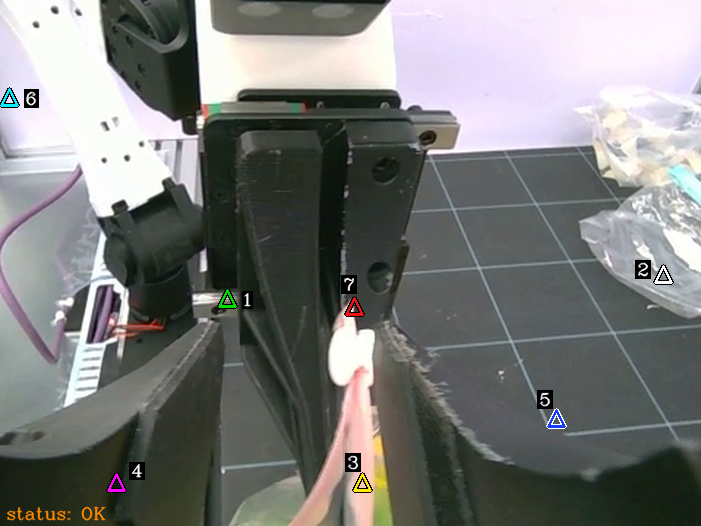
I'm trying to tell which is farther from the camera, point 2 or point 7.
Point 2.

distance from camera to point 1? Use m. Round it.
Around 0.22 metres.

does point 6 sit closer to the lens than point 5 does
No.

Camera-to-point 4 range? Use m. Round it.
Around 0.07 metres.

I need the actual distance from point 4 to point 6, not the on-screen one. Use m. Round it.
Around 0.80 metres.

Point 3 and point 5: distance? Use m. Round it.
Around 0.41 metres.

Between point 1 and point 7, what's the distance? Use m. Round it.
Around 0.07 metres.

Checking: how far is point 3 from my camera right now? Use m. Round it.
Around 0.16 metres.

